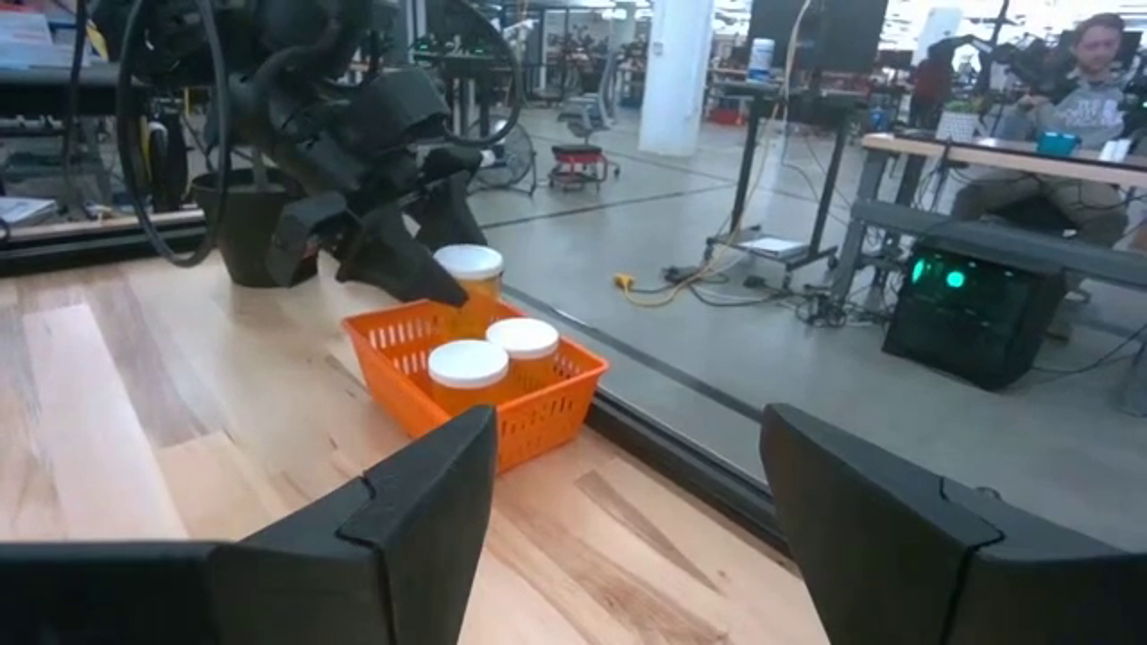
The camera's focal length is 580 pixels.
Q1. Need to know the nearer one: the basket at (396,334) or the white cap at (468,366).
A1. white cap

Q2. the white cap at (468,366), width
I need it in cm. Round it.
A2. 4

